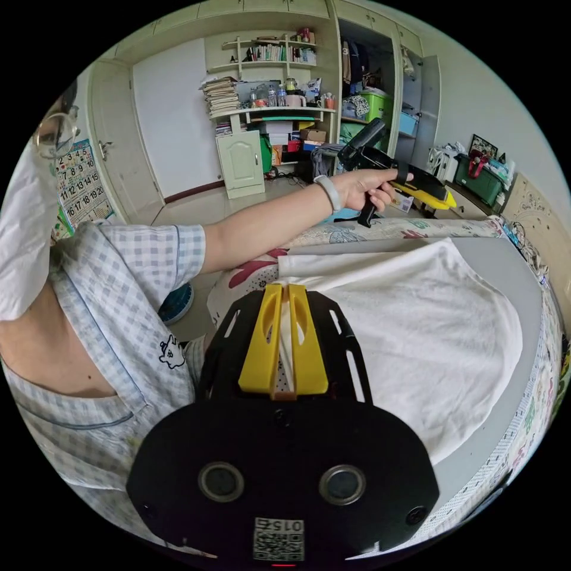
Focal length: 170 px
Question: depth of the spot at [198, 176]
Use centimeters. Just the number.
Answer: 172.7

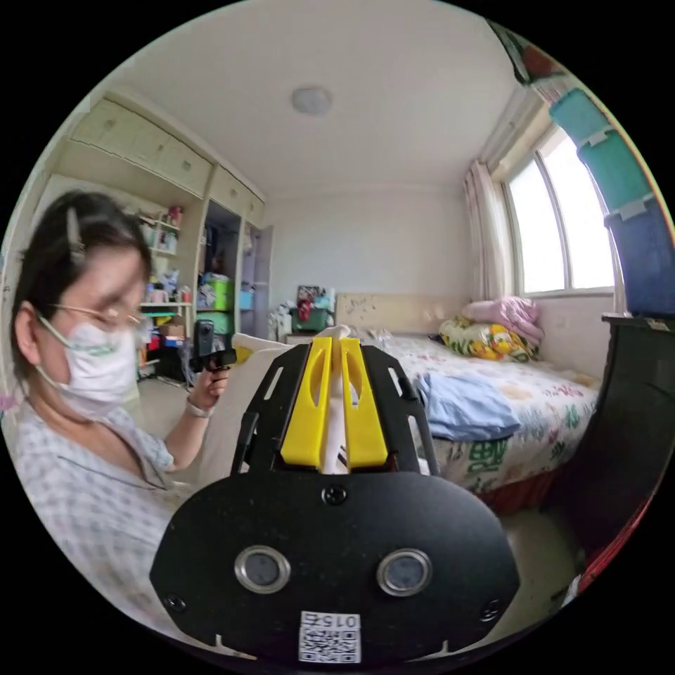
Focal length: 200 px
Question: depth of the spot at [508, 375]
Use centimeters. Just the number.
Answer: 84.9

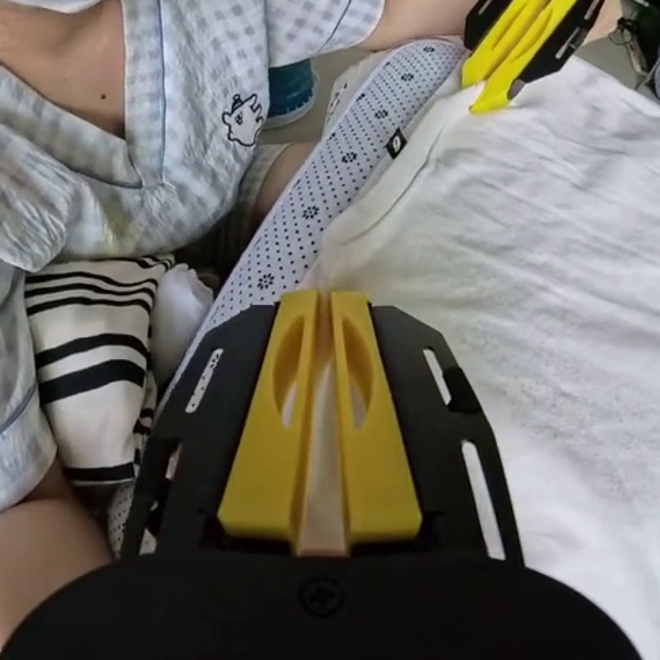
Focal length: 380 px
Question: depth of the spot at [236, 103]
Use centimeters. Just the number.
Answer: 31.8

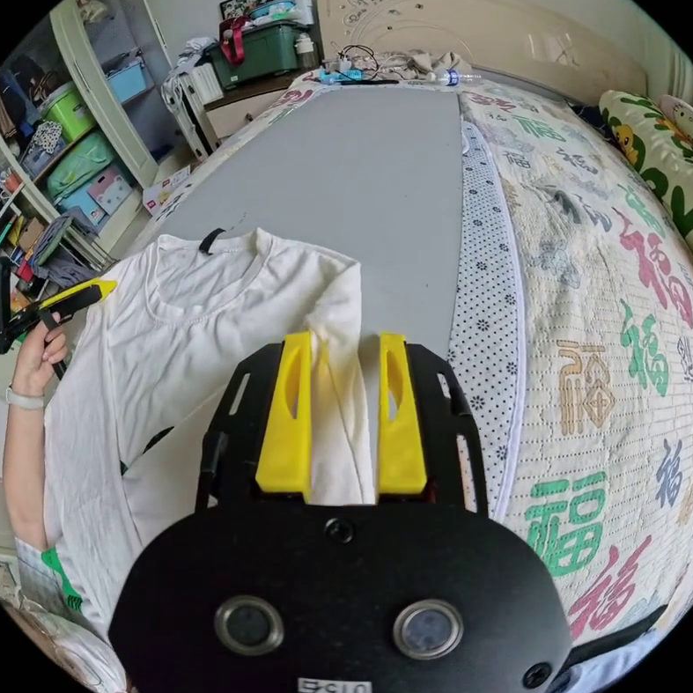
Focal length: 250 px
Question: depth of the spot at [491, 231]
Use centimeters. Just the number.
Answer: 22.2

